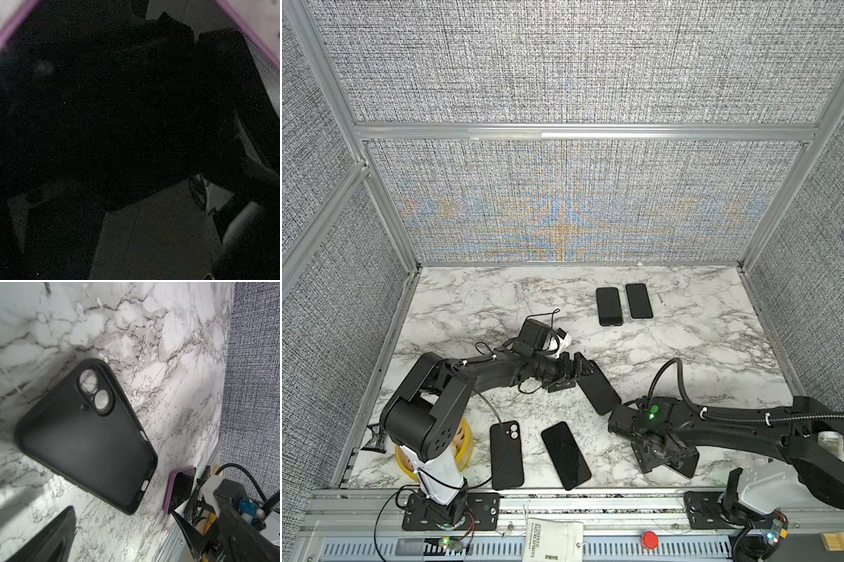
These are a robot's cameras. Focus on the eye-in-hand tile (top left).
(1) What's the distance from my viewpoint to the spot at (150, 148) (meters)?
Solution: roughly 0.085 metres
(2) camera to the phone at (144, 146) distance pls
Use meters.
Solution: roughly 0.085 metres
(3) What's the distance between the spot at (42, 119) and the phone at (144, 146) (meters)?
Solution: roughly 0.021 metres
